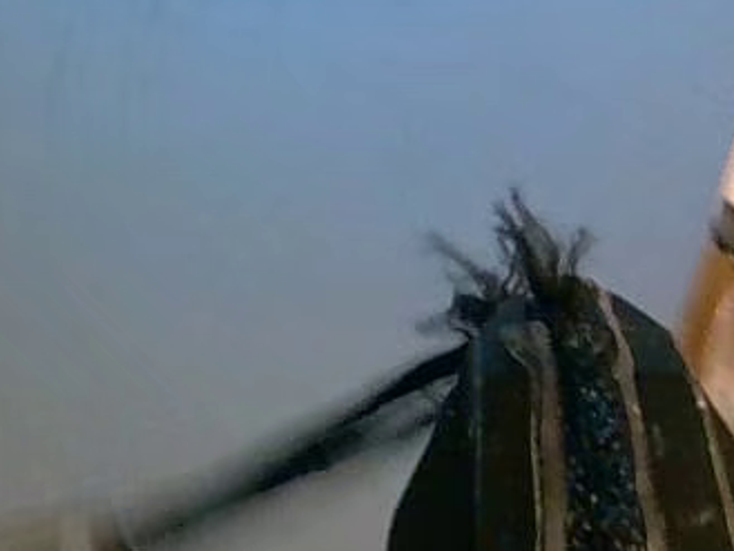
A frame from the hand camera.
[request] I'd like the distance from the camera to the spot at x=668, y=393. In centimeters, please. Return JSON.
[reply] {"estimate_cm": 8.3}
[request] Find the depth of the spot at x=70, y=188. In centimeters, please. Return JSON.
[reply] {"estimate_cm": 42.5}
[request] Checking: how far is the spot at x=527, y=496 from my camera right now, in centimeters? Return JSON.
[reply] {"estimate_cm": 7.5}
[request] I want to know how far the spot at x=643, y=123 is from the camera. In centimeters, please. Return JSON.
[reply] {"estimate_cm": 40.7}
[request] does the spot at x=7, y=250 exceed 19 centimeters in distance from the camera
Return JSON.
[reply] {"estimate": true}
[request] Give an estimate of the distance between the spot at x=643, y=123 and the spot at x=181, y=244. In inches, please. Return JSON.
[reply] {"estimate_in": 8.7}
